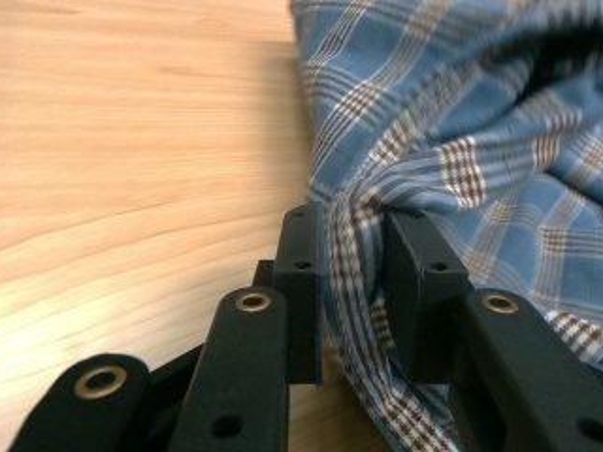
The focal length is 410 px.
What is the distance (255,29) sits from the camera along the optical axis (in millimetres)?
272

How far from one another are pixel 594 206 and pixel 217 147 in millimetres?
188

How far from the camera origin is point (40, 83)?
0.599ft

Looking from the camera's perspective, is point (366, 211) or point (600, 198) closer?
point (366, 211)

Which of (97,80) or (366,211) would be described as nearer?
(366,211)

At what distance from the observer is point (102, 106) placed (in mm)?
184

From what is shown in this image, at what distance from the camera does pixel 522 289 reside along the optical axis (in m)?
0.163

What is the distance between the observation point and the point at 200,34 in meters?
0.247

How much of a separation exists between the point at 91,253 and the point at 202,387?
3.94 inches

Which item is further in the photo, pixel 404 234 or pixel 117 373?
pixel 404 234

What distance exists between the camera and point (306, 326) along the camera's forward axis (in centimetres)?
8.0

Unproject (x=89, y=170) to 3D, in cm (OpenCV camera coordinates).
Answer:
(-8.1, -2.1, 15.8)

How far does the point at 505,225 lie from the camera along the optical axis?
0.601 ft

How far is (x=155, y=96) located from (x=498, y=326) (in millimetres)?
184

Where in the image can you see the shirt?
(526,189)

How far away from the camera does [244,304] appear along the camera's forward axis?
7.2 cm

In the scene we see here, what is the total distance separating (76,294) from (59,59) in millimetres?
132

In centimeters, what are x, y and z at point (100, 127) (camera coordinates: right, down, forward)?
(-8.4, -4.2, 17.5)
